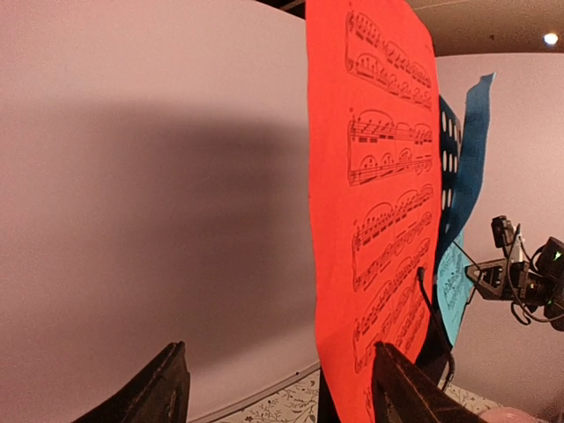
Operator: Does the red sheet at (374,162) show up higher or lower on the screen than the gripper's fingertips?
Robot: Higher
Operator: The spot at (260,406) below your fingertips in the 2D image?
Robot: Yes
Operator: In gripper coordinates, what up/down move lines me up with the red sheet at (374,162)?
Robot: 4.8 cm up
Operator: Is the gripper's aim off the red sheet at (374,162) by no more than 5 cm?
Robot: No
